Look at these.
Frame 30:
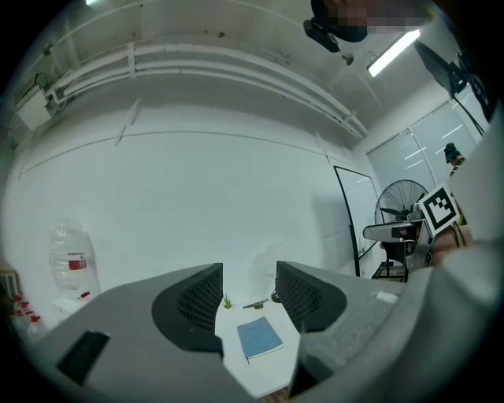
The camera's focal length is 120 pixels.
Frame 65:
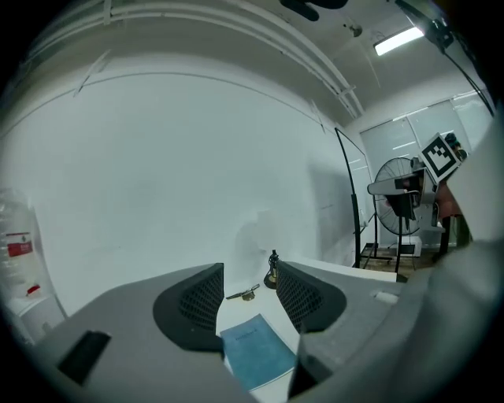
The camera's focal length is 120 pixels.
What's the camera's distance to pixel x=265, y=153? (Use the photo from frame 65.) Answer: It's 75.6 cm away.
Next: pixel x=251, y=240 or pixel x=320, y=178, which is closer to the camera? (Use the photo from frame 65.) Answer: I'd say pixel x=251, y=240.
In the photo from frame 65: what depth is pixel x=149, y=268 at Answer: It's about 37.0 cm away.
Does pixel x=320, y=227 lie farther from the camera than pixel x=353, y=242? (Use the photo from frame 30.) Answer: yes
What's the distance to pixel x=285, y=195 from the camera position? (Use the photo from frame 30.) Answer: Its depth is about 106.6 cm.
